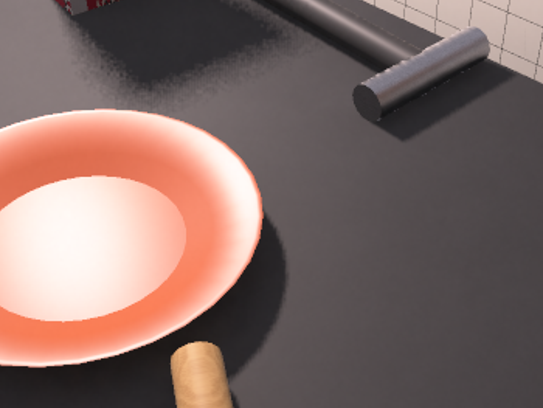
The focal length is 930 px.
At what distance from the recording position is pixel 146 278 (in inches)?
20.01

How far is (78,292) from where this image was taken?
502 mm

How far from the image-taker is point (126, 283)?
50.6 cm

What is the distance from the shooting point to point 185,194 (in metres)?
0.554

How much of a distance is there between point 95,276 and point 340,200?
0.149 meters

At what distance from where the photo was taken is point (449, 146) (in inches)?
23.37

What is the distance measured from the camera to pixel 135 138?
0.583 m

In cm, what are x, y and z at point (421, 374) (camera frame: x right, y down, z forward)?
(7.4, 8.4, 45.9)

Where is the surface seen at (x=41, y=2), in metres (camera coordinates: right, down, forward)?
(-0.179, -0.157, 0.741)

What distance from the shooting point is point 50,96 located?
0.644 metres

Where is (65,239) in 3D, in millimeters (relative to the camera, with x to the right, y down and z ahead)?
(-115, 20, 533)

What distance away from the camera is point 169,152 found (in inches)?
22.58

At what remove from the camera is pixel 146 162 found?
1.885 feet
